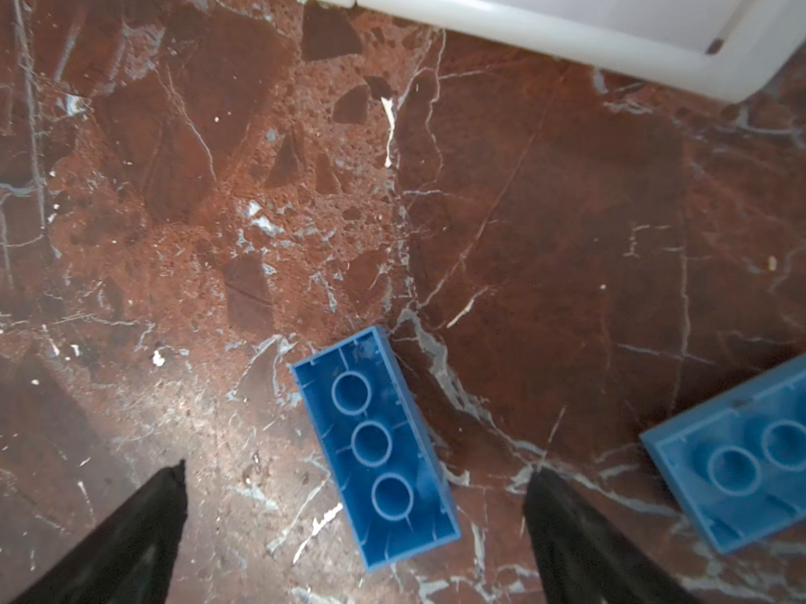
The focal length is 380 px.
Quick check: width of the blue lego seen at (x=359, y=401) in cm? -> around 3.3 cm
